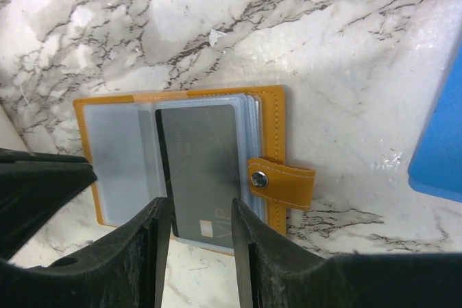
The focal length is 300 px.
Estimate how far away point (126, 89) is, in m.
0.204
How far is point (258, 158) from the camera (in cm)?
15.9
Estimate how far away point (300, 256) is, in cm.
7.6
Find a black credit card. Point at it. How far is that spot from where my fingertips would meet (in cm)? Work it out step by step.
Where the fingertips would meet: at (199, 204), depth ≈ 14.9 cm
Black credit card: at (197, 129), depth ≈ 17.0 cm
Forward = object depth - fingertip depth = 17.0 - 14.9 = 2.1 cm
Right of the fingertips ≈ -0.2 cm
Down from the fingertips ≈ -4.0 cm
Distance = √(forward² + right² + down²) = √(2.1² + (-0.2)² + (-4.0)²) = 4.5 cm
